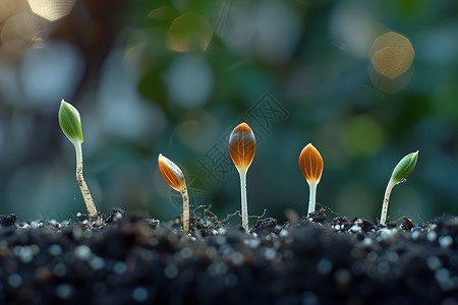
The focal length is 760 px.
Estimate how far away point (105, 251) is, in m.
0.182
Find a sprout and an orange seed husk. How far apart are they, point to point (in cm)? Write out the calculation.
Sprout: pixel (76, 139), depth: about 22.7 cm
Orange seed husk: pixel (242, 146), depth: about 21.9 cm
Difference in the image plane: about 4.9 cm
Depth difference = 22.7 - 21.9 = 0.8 cm
Straight-line distance = sqrt(difference in the image plane^2 + depth difference^2) = sqrt(4.9^2 + 0.8^2) = 5.0 cm
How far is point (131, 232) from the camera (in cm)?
18.0
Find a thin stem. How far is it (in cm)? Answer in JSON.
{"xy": [82, 182], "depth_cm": 22.9}
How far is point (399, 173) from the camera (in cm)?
23.0
